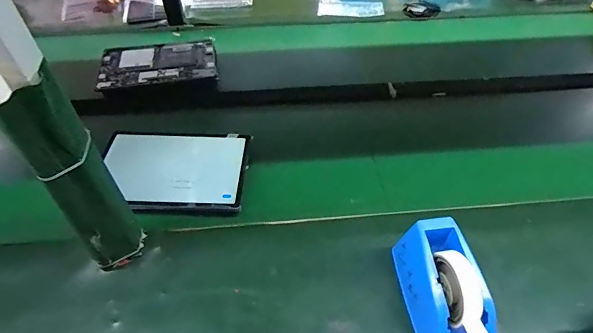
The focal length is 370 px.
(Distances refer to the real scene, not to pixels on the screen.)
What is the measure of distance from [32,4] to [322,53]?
108.4 cm

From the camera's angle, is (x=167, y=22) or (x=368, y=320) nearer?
(x=368, y=320)

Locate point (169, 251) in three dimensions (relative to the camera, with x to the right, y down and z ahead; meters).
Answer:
(-0.184, 0.123, 0.534)

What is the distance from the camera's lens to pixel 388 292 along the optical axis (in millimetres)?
502

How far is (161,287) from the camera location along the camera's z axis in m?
0.498

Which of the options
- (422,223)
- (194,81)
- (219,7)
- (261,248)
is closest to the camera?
(422,223)

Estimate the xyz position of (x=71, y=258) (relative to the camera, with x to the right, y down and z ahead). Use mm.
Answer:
(-336, 137, 551)

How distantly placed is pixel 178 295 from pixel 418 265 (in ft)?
1.047

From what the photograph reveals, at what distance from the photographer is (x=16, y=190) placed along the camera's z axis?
2.422 ft

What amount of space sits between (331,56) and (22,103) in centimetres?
68.0

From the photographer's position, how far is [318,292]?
1.647 feet

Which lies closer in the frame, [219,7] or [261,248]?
[261,248]

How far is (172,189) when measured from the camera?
2.045 ft

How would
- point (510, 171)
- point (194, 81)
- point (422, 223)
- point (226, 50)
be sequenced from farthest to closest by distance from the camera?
point (226, 50) → point (194, 81) → point (510, 171) → point (422, 223)

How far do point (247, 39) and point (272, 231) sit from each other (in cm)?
64.3

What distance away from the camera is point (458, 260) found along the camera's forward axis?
444 millimetres

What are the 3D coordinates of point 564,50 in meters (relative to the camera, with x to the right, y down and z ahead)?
(0.671, -0.290, 0.927)

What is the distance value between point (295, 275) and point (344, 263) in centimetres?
7.2

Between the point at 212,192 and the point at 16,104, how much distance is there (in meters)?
0.335

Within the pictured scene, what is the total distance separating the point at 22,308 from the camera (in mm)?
504

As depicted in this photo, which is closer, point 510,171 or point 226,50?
point 510,171

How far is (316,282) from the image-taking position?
511 millimetres

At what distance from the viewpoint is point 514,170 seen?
697 mm
